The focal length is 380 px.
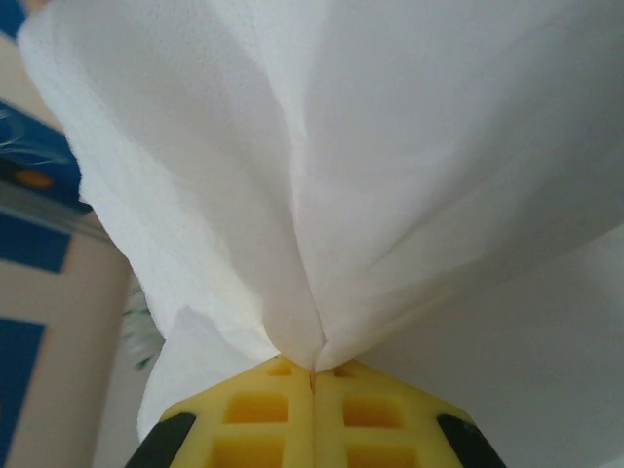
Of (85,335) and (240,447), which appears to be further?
(85,335)

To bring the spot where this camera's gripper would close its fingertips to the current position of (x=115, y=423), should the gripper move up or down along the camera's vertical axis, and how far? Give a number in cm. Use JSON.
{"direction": "down", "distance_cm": 33.9}

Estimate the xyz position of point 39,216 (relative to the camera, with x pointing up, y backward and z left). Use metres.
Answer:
(0.038, -0.832, 0.593)

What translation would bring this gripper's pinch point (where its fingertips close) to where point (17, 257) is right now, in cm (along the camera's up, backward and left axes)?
(-1.6, -69.3, 60.9)

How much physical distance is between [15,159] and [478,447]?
2.881ft

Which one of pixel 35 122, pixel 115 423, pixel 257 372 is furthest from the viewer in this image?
pixel 115 423

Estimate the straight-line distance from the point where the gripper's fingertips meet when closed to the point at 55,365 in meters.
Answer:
0.906

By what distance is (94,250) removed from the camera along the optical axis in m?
0.924

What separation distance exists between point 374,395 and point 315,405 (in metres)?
0.012

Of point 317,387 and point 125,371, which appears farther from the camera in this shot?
point 125,371

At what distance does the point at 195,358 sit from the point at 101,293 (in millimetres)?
921

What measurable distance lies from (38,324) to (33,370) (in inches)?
3.55

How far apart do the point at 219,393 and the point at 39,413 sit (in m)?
0.905

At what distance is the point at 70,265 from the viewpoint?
2.853ft

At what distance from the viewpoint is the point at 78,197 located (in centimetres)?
81.7

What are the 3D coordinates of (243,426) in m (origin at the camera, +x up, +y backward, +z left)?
(-0.030, -0.060, 0.011)

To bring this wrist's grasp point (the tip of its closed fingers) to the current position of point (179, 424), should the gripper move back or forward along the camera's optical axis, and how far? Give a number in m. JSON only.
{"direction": "back", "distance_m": 0.034}

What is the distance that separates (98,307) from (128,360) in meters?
0.173

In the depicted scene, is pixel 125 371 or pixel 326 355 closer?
pixel 326 355

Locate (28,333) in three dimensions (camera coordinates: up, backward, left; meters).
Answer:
(-0.202, -0.765, 0.568)

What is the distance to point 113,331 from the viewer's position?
0.906m

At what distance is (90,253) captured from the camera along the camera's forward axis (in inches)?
36.03

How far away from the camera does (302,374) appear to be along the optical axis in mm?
77

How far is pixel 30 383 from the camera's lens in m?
0.745

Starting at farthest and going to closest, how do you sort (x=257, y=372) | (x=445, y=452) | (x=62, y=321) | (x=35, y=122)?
(x=62, y=321) > (x=35, y=122) > (x=257, y=372) > (x=445, y=452)

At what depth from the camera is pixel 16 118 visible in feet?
1.999

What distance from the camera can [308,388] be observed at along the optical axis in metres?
0.072
